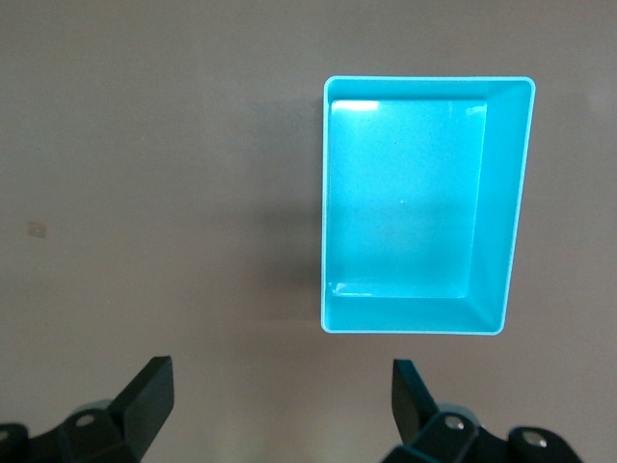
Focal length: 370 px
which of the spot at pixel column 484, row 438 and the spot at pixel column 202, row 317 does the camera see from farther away spot at pixel column 202, row 317
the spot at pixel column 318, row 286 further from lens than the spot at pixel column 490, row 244 Yes.
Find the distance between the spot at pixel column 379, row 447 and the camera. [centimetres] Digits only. 64.8
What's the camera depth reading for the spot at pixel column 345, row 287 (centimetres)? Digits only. 58.2
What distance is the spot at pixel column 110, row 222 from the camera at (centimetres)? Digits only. 57.2
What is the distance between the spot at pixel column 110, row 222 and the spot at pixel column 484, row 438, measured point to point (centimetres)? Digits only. 59.4
